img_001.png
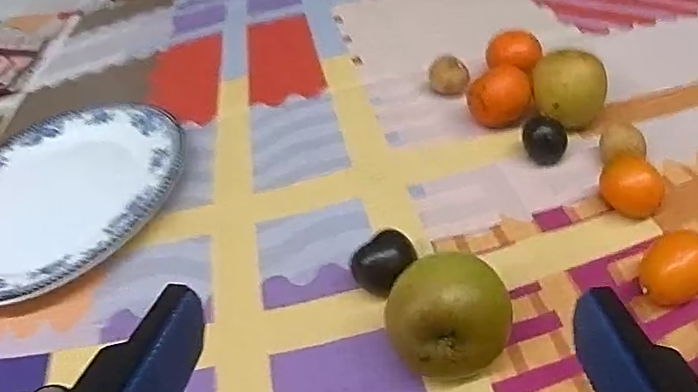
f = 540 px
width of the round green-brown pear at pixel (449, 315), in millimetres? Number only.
47
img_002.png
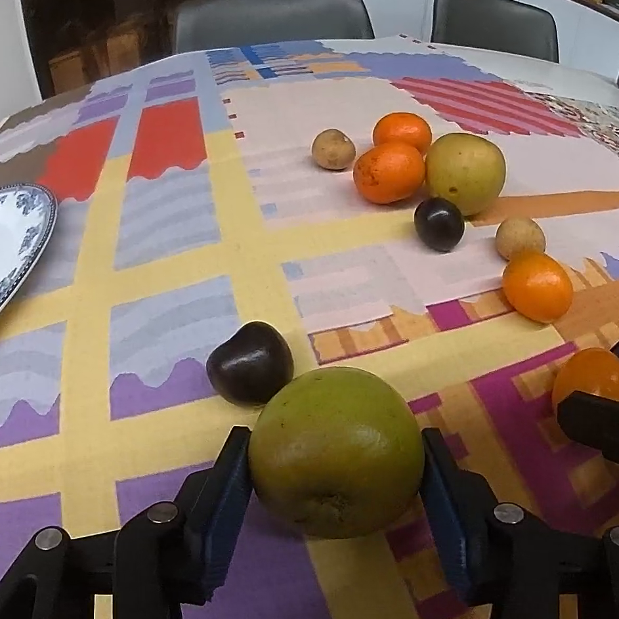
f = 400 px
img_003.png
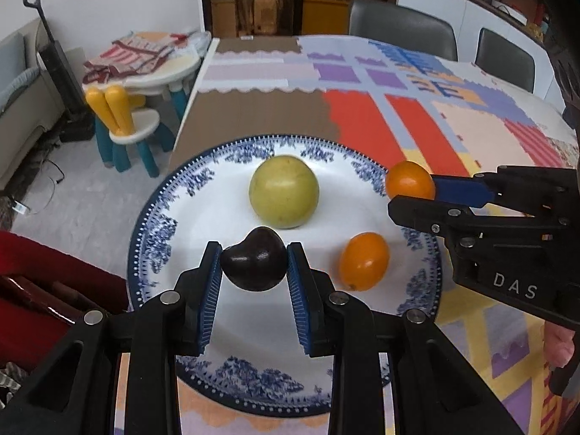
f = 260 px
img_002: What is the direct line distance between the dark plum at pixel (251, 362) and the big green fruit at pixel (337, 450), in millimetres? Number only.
53
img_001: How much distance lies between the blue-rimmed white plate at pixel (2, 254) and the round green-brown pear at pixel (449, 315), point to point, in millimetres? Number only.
287
